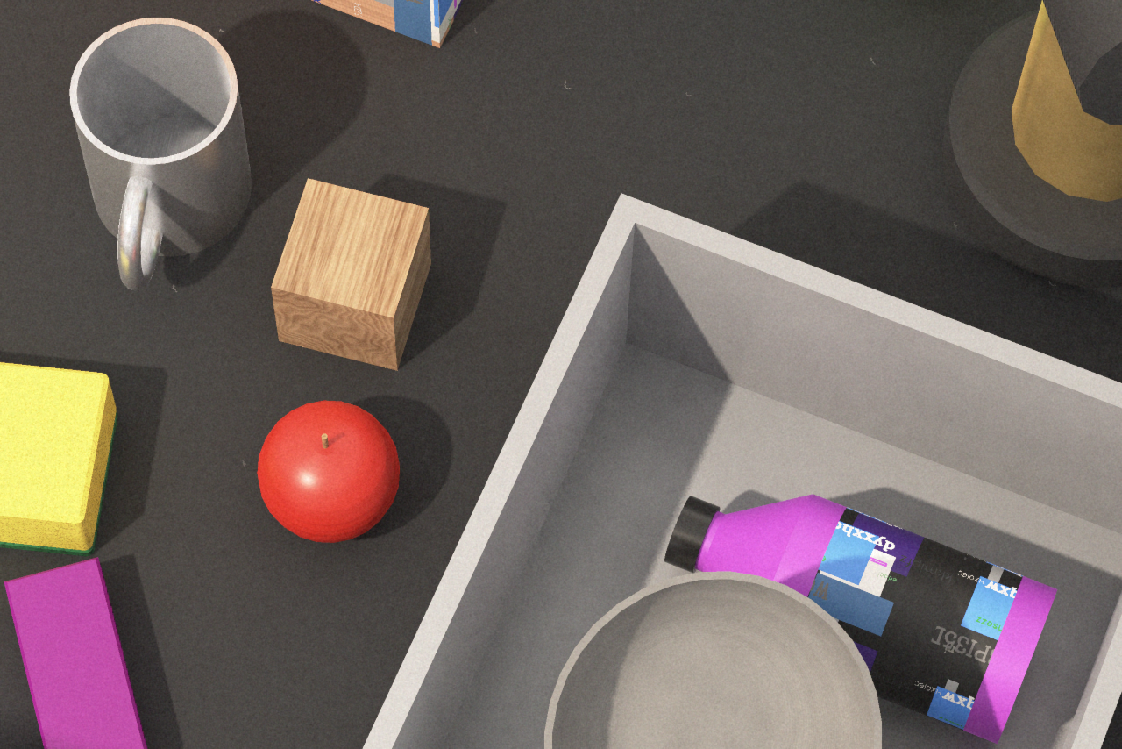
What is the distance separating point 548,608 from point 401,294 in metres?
0.15

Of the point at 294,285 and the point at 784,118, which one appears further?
the point at 784,118

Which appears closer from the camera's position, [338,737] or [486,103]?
[338,737]

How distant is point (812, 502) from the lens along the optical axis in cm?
141.3

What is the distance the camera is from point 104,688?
1415 millimetres

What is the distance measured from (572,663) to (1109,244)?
353 millimetres

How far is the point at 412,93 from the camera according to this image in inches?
61.44

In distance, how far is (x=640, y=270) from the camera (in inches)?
56.61

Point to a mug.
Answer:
(159,115)

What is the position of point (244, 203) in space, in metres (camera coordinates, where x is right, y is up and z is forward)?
(-0.141, 0.076, 1.530)

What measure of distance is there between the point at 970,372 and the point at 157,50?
38.4 centimetres

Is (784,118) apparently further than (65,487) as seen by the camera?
Yes

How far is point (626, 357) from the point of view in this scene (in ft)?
4.94

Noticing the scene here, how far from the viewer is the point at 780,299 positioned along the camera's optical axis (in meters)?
1.41

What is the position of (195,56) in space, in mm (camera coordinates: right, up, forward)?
(-159, 139, 1492)

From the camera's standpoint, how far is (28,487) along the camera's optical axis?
1.43 metres

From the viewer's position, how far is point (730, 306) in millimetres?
1433

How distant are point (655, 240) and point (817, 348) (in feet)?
0.28
